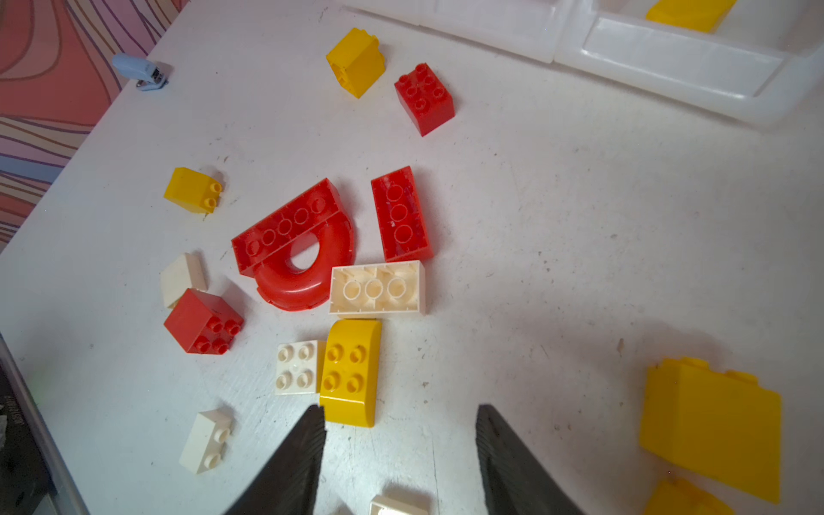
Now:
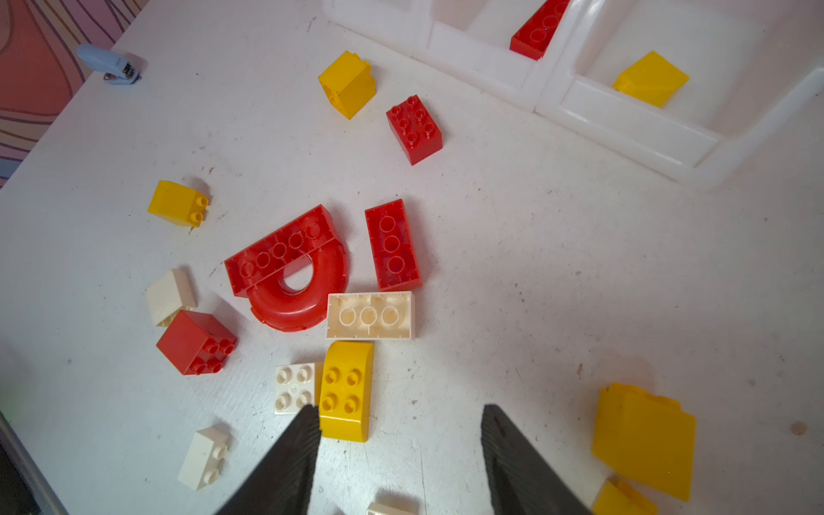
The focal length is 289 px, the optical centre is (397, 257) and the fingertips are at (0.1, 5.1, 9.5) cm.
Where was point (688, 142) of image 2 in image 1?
[744, 68]
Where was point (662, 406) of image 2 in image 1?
[733, 383]
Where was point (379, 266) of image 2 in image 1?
[385, 236]
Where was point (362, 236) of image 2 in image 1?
[369, 210]
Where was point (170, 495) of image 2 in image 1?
[173, 480]
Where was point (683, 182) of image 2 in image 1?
[741, 118]
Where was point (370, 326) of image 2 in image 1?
[375, 299]
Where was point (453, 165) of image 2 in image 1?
[466, 133]
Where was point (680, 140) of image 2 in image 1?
[733, 68]
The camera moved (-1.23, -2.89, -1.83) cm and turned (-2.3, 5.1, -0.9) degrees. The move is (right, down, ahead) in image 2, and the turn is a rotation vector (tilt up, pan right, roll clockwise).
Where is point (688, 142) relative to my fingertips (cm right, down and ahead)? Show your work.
Same point in image 1: (744, 68)
Lens distortion: small
Without the rotation = (744, 68) rotated by (2.3, -5.1, 0.9) degrees = (697, 75)
Parallax in y = 75 - 142 = -67 px
Pixels from centre = 75 - 257 = -182 px
Depth = (focal length × move down - pixels from centre × move ahead) / parallax = (289 × (-2.89) - (-182) × (-1.83)) / (-67) = (-835.21 - 333.06) / (-67) = -1168.27 / (-67) = 17.4 cm
Right of the camera ≈ 17.6 cm
Down from the camera ≈ -6.5 cm
From the fingertips = (right, down, depth) - fingertips = (17.6, -6.5, 17.4) - (0.1, 5.1, 9.5) = (17.5, -11.6, 7.9) cm
Would the fingertips close on that exact spot? no
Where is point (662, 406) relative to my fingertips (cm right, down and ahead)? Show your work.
Same point in image 1: (733, 383)
Lens distortion: small
Without the rotation = (733, 383) rotated by (2.3, -5.1, 0.9) degrees = (672, 363)
Parallax in y = 363 - 406 = -43 px
Pixels from centre = 363 - 257 = 106 px
Depth = (focal length × move down - pixels from centre × move ahead) / parallax = (289 × (-2.89) - 106 × (-1.83)) / (-43) = (-835.21 - (-193.98)) / (-43) = -641.23 / (-43) = 14.9 cm
Right of the camera ≈ 13.8 cm
Down from the camera ≈ 7.2 cm
From the fingertips = (right, down, depth) - fingertips = (13.8, 7.2, 14.9) - (0.1, 5.1, 9.5) = (13.7, 2.1, 5.4) cm
Would the fingertips close on that exact spot? no
